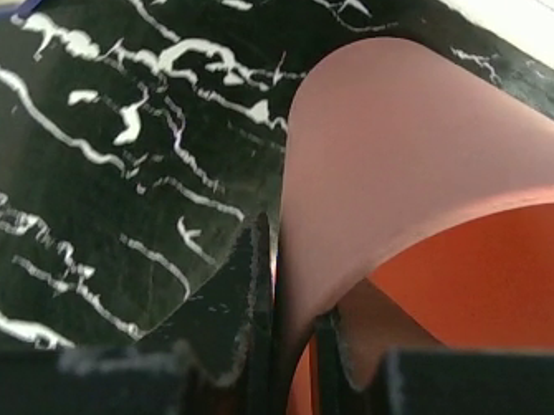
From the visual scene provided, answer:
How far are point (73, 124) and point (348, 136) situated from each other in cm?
14.4

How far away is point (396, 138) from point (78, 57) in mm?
157

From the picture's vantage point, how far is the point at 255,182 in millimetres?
247

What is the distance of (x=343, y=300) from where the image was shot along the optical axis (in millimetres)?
96

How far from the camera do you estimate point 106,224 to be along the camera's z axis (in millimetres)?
262

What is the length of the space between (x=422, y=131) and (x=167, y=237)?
0.159 metres

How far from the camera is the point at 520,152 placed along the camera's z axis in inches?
3.98

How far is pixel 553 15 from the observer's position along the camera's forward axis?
21.3cm

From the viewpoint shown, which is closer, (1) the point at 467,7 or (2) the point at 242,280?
(2) the point at 242,280

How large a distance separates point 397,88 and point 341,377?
0.099 m

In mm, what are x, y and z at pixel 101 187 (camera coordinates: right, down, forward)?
(-68, -8, 256)

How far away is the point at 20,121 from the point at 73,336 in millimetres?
94

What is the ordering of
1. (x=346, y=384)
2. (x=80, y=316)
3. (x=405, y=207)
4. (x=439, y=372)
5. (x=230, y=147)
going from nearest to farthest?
(x=439, y=372), (x=346, y=384), (x=405, y=207), (x=230, y=147), (x=80, y=316)

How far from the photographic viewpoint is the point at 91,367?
0.036 meters

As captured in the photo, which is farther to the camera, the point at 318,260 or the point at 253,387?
the point at 318,260

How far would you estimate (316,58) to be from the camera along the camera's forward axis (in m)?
0.226

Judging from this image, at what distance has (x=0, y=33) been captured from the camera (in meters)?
0.239

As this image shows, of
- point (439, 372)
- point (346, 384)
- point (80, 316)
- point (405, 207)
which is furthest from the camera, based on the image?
point (80, 316)

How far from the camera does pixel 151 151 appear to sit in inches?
9.76

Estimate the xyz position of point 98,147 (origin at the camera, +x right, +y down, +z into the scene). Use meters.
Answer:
(-0.068, -0.023, 0.250)

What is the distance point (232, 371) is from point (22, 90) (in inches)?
8.19

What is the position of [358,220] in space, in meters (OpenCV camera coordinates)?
(0.013, 0.002, 0.103)

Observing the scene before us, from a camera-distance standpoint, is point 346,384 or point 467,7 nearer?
point 346,384
